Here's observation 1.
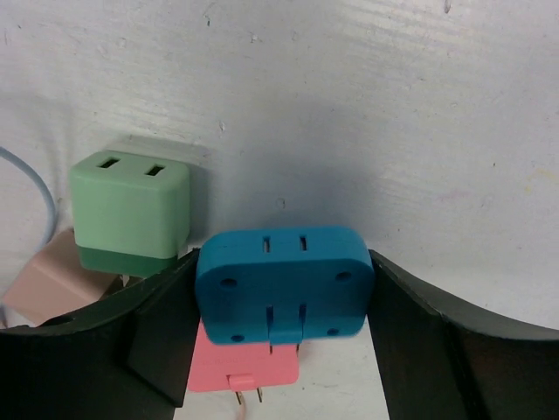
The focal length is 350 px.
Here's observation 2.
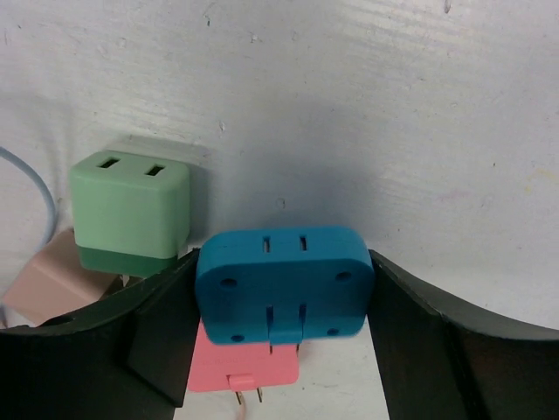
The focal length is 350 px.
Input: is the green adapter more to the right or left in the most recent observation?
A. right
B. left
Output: B
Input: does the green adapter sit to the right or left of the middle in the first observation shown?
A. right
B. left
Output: B
